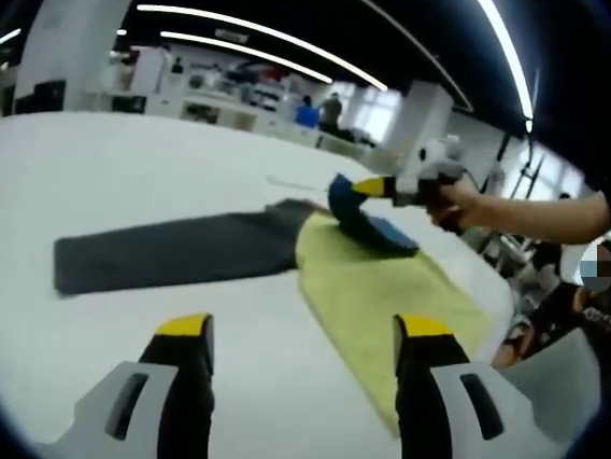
What distance separates the spot at pixel column 200, row 341 from the camera? Use cm. Number only.

8

the depth at the spot at pixel column 375, row 99? Use cm. Number only.

484

Which of these is closer to the viewer: the spot at pixel column 372, row 331 or the spot at pixel column 392, row 110?

spot at pixel column 372, row 331

depth of the spot at pixel column 473, row 113
Use cm. Number only.

341

How far back from the lens is the spot at pixel column 143, row 74? Use cm. Number only.

136

Work out how far the spot at pixel column 473, row 113 is from the spot at pixel column 143, row 74. Use cm. Number only.

559

Can you tell how far the spot at pixel column 201, row 163 is from the camera? Use cm. Number only.

49

